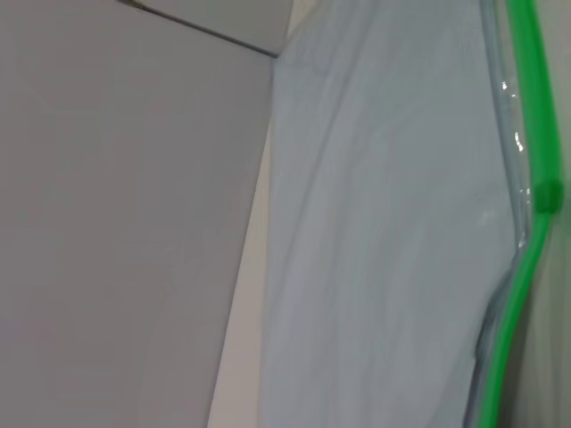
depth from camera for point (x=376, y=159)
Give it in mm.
It's about 304 mm away.
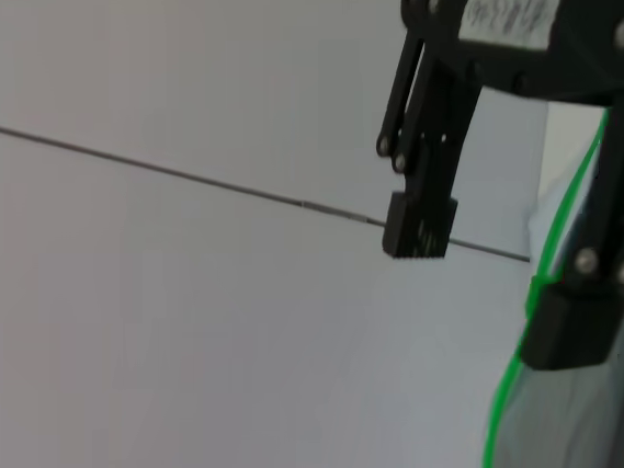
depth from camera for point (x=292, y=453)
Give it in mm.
It's about 430 mm away.
